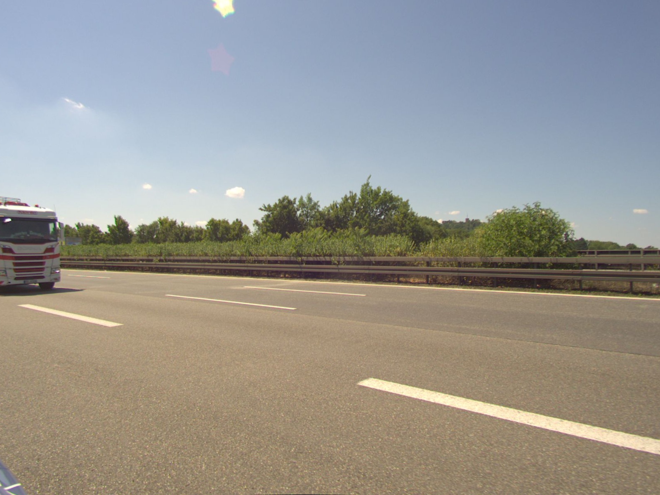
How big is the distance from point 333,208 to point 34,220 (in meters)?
32.5

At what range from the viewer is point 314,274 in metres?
21.8

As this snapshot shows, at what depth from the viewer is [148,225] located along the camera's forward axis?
2658 inches

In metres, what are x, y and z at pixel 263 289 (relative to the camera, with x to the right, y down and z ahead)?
(-2.64, 1.61, 16.08)

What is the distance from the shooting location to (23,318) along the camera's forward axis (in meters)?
9.46

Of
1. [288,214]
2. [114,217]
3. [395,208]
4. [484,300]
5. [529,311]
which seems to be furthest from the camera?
[114,217]

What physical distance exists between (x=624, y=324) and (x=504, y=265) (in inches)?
300

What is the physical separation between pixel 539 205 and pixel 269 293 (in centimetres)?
1091

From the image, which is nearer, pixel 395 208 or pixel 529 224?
pixel 529 224

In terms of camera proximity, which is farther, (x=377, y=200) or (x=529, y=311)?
(x=377, y=200)

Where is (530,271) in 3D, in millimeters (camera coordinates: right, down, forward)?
(6905, 810, 14699)

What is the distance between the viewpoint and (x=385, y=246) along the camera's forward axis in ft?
62.1

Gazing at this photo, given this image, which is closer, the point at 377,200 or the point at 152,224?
the point at 377,200

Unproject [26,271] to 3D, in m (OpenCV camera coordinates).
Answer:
(-13.46, 1.02, 17.46)

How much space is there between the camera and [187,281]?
830 inches

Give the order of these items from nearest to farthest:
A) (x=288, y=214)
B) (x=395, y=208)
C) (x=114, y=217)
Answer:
(x=395, y=208) → (x=288, y=214) → (x=114, y=217)

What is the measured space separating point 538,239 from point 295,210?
39.0m

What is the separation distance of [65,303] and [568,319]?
1343cm

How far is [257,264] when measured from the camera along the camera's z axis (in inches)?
912

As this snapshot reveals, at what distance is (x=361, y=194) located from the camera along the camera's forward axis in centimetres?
4412

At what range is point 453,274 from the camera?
16258 millimetres

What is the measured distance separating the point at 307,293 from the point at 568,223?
10.1 m

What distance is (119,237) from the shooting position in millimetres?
74680
